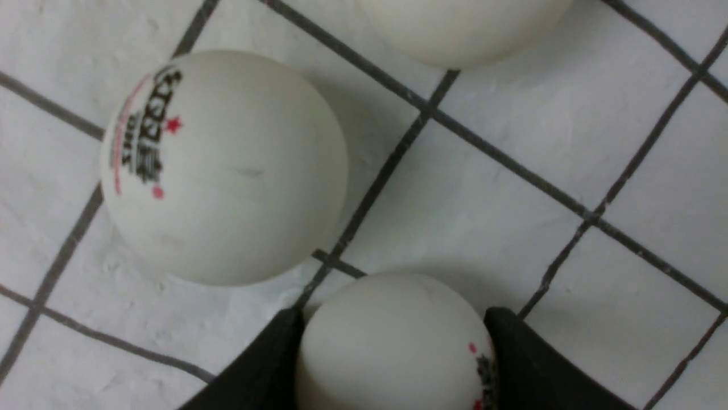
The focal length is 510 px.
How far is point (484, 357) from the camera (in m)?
0.093
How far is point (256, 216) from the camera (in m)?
0.073
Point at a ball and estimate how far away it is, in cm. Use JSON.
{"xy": [223, 148], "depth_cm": 7.0}
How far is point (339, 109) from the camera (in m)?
0.108
